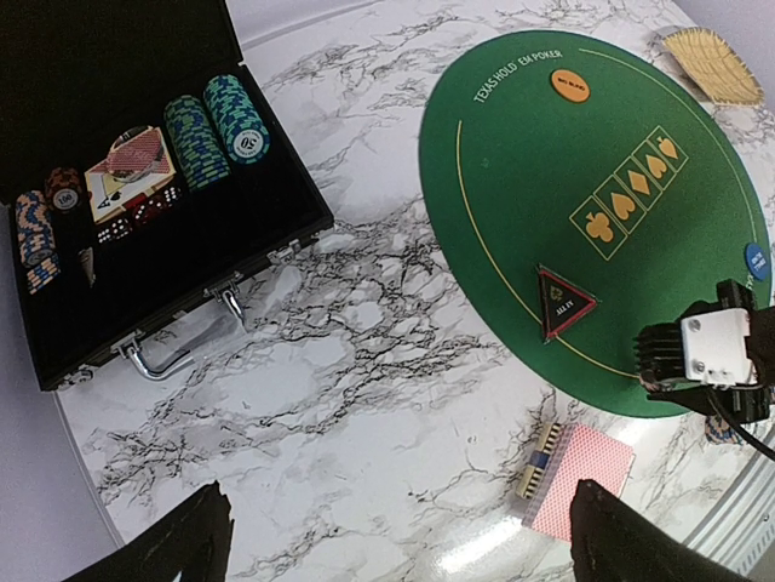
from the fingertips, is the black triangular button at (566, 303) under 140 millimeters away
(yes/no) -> no
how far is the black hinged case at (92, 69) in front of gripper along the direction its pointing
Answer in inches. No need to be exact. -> 10 inches
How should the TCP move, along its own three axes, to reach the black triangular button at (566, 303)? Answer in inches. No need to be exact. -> right by 6 inches, down by 2 inches, forward by 9 inches
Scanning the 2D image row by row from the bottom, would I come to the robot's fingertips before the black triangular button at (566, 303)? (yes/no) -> yes
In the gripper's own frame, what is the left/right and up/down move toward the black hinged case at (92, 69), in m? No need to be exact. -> left by 0.27 meters, up by 0.17 meters
